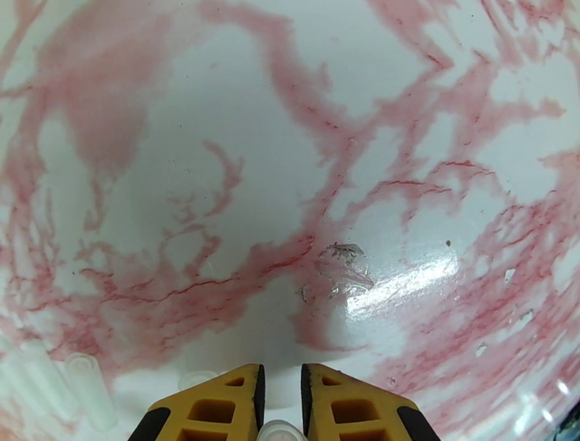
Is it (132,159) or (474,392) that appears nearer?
(132,159)

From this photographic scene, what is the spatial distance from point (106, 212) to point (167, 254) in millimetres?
22

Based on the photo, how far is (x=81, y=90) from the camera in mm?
67

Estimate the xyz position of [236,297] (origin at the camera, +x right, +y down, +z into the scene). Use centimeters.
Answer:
(-1.4, 2.1, 8.8)

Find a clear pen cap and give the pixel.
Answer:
[281,432]

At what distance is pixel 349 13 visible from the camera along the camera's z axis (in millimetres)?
67

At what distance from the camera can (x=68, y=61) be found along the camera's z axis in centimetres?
6.4

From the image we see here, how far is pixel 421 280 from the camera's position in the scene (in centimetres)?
9.1

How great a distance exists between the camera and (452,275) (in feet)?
0.300

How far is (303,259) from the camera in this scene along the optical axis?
86mm

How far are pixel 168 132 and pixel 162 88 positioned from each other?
0.040 ft

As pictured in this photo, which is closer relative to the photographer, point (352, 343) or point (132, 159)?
point (132, 159)

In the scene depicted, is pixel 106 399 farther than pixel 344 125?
Yes

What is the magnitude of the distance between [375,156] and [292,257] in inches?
1.41

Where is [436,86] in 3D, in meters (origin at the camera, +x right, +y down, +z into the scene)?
(0.044, -0.040, 0.074)

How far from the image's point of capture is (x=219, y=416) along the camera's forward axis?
0.071 meters

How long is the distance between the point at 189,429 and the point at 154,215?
56 mm

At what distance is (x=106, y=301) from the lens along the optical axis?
86 mm
